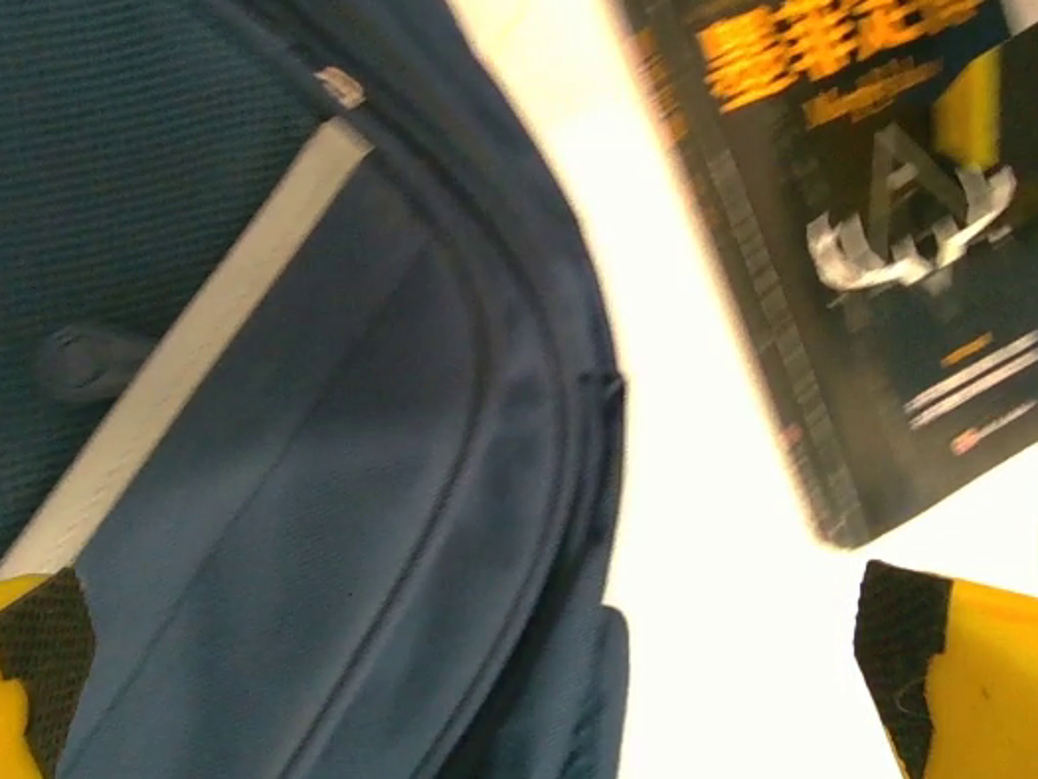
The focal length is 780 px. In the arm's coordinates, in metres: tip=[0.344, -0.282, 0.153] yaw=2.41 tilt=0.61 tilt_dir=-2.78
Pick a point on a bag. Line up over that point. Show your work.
Bag: at (131, 78)
Spot straight below the gripper: (377, 531)
Gap right in the picture ≈ -0.046 m
Gap up in the picture ≈ 0.084 m
Picture right, in the arm's axes = (cos(yaw), sin(yaw)) = (cos(2.41), sin(2.41)) = (-0.744, 0.668)
Picture up, in the arm's axes = (-sin(yaw), cos(yaw)) = (-0.668, -0.744)
Move = gap right · picture right + gap up · picture up = -0.046 · (-0.744, 0.668) + 0.084 · (-0.668, -0.744) = (-0.022, -0.093) m
Goal = tip + move = (0.344, -0.282) + (-0.022, -0.093) = (0.322, -0.375) m
Distance to move = √((-0.022)² + (-0.093)²) = 0.096 m
Lined up before the move (within 0.02 m)? 0.096 ≥ 0.02, so no
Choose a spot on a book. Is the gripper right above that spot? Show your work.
Book: at (886, 206)
Spot straight below the gripper: (377, 531)
Gap right in the picture ≈ 0.188 m
Gap up in the picture ≈ 0.087 m
Picture right, in the arm's axes = (cos(yaw), sin(yaw)) = (cos(2.41), sin(2.41)) = (-0.744, 0.668)
Picture up, in the arm's axes = (-sin(yaw), cos(yaw)) = (-0.668, -0.744)
Move = gap right · picture right + gap up · picture up = 0.188 · (-0.744, 0.668) + 0.087 · (-0.668, -0.744) = (-0.198, 0.061) m
Goal = tip + move = (0.344, -0.282) + (-0.198, 0.061) = (0.146, -0.221) m
Distance to move = √((-0.198)² + 0.061²) = 0.207 m
Lined up (within 0.02 m)? 0.207 ≥ 0.02, so no
